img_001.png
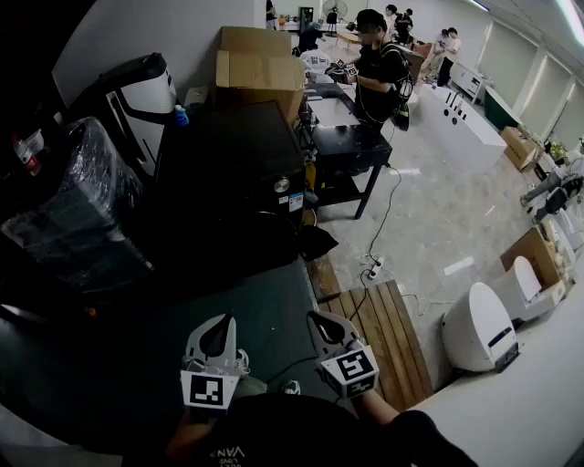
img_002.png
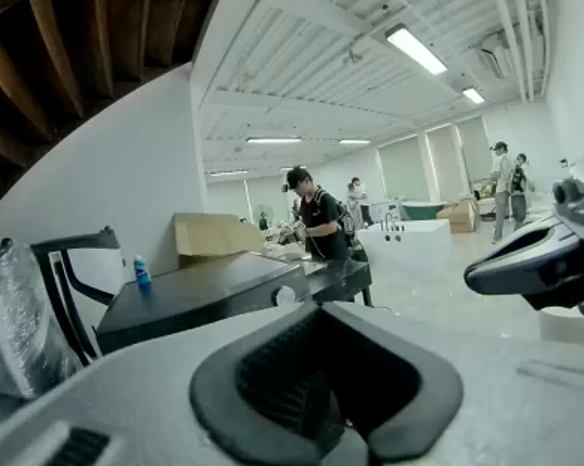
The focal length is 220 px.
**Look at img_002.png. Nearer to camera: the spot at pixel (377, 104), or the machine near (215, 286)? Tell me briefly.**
Should be the machine near (215, 286).

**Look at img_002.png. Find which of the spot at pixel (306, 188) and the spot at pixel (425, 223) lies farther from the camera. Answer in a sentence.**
The more distant is the spot at pixel (425, 223).

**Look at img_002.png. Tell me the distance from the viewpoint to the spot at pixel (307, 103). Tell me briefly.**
Close to 3.38 m.

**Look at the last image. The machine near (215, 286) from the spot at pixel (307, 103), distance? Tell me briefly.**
3.59 m or so.

